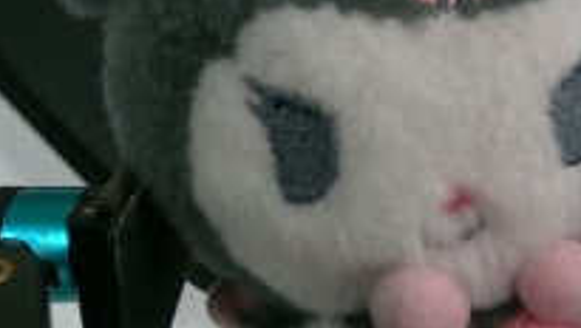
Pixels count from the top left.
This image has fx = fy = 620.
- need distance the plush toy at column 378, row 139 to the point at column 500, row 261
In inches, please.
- My estimate is 0.6 in.
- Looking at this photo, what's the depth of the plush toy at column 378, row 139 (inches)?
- About 1.9 in.
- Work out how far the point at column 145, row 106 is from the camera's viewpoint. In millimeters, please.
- Depth: 56 mm.
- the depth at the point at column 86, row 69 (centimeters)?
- Depth: 30.7 cm.
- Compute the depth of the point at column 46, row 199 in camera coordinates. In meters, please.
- The depth is 0.083 m.
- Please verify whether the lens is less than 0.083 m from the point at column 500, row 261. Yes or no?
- Yes.
